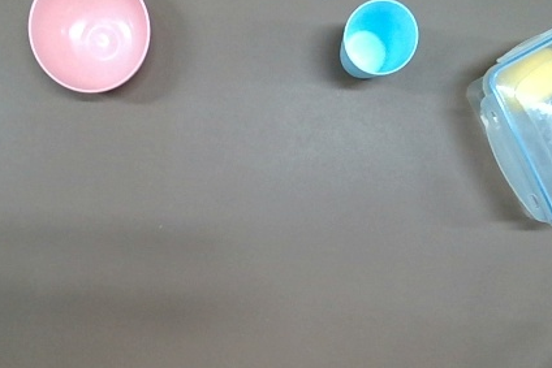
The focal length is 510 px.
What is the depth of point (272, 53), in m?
0.590
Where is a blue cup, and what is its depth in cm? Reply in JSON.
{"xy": [382, 30], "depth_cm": 56.5}
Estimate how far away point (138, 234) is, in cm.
62.2
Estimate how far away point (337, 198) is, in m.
0.613
